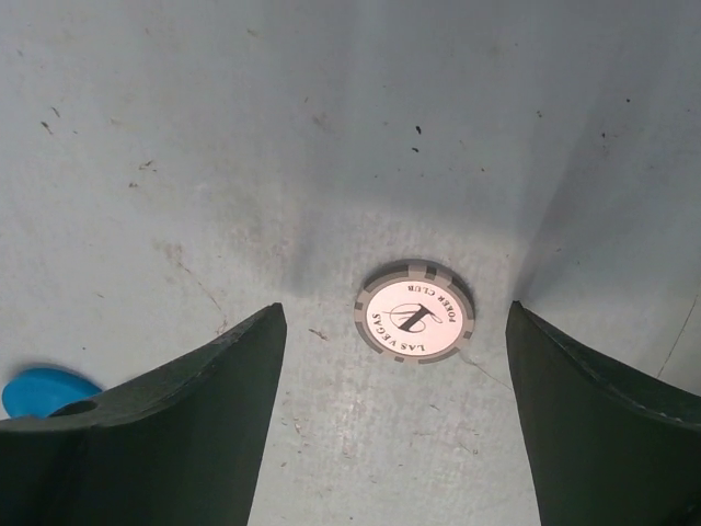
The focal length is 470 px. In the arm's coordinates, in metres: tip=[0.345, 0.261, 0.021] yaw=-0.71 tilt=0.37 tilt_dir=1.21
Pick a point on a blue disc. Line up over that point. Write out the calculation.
Blue disc: at (42, 389)
Going straight down, the gripper lands at: (397, 304)
Gap right in the picture ≈ -0.149 m
Gap up in the picture ≈ -0.054 m
Picture right, in the arm's axes = (cos(yaw), sin(yaw)) = (cos(-0.71), sin(-0.71)) = (0.758, -0.652)
Picture up, in the arm's axes = (-sin(yaw), cos(yaw)) = (0.652, 0.758)
Move = gap right × picture right + gap up × picture up = -0.149 × (0.758, -0.652) + (-0.054) × (0.652, 0.758) = (-0.148, 0.056) m
Goal = tip + move = (0.345, 0.261) + (-0.148, 0.056) = (0.197, 0.317) m
Length of the move = √((-0.148)² + 0.056²) = 0.158 m
Lined up already (within 0.02 m)? 0.158 ≥ 0.02, so no
